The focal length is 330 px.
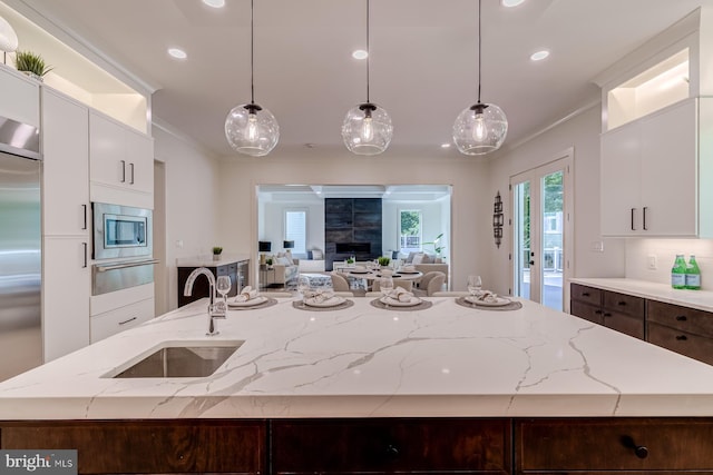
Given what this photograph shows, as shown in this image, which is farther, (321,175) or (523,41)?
(321,175)

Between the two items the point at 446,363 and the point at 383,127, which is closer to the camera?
the point at 446,363

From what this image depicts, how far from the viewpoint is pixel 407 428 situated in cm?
89

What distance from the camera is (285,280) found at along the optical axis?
856cm

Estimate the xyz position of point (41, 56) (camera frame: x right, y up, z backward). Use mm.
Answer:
(-2189, 1263, -2275)

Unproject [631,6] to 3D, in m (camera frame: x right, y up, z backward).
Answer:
(1.71, 1.44, -2.04)

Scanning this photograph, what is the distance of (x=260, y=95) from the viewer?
333 centimetres

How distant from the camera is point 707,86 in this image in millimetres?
2119

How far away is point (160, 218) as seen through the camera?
4.21 metres

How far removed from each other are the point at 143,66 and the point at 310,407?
10.4 ft

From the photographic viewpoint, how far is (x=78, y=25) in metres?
2.20

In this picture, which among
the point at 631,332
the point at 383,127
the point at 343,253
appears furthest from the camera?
the point at 343,253

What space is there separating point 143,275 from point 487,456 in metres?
3.06

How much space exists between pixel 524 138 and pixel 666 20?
2.64 metres

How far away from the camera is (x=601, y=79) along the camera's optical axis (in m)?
2.97

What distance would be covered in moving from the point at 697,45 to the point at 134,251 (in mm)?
4429

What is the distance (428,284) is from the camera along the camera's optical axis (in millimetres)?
4887

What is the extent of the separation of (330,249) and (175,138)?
6.96 meters

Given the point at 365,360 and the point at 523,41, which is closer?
the point at 365,360

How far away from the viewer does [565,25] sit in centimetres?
222

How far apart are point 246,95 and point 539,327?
3287 millimetres

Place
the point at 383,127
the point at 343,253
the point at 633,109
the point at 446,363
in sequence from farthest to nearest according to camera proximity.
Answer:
1. the point at 343,253
2. the point at 633,109
3. the point at 383,127
4. the point at 446,363

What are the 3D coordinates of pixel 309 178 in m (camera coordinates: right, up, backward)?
(-0.86, 1.07, -5.95)
